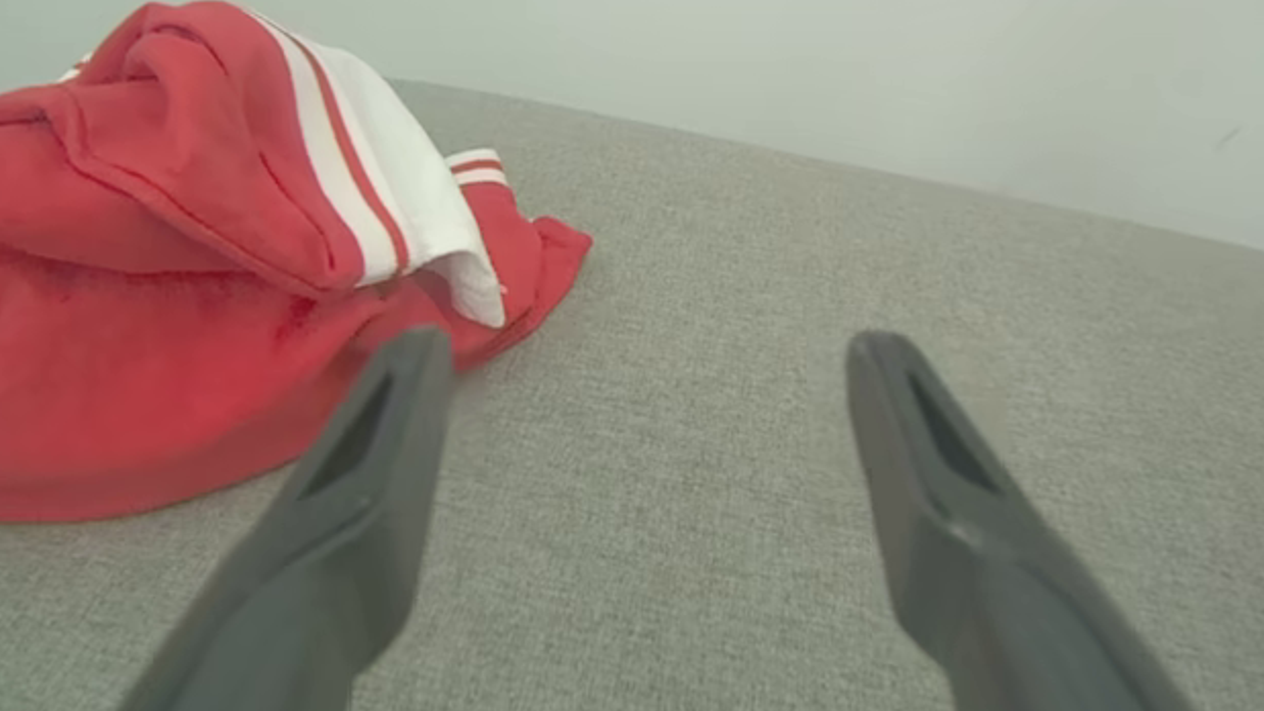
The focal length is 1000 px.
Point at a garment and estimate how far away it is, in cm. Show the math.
Location: (107, 285)
Edges: (53, 84), (246, 474)
Span in the image = √((246 − 53)² + (474 − 84)²) = 435 px
True span ≈ 9.8 cm
Distance from the camera = focal length × true span / span in the image = 1000 × 9.8 / 435 = 22.5 cm
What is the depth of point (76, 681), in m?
0.205
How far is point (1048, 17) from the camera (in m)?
0.582
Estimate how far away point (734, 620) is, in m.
0.228
